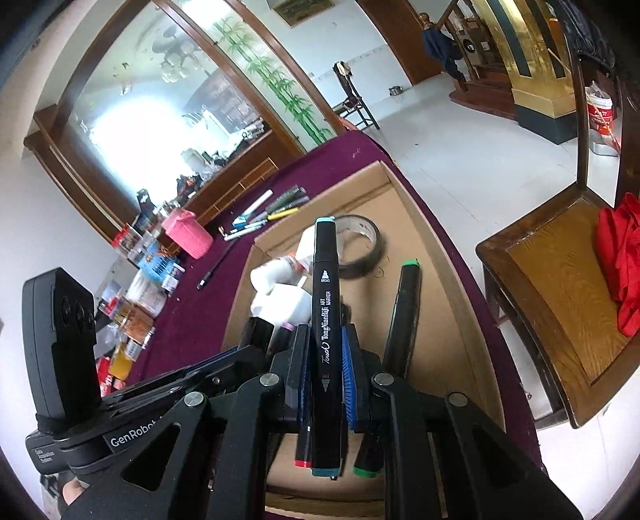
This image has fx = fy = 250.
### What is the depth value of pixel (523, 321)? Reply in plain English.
Roughly 328 mm.

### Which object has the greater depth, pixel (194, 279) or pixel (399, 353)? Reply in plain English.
pixel (194, 279)

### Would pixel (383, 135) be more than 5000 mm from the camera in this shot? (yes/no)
No.

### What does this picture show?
A robot-style gripper is holding a black marker over a cardboard box of markers and tape on a purple-covered table in a room.

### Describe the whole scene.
A black gripper holds a black marker with teal ends above an open cardboard box, which has more markers, a roll of dark tape and some white items in it. The box sits on a table with a purple cloth, beside pens, a pink cup and a cluster of jars and containers. Around it are a wooden chair with red cloth on it, a large wood-framed mirror and a white tiled floor.

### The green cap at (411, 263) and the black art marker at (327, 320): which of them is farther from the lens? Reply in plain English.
The more distant is the green cap.

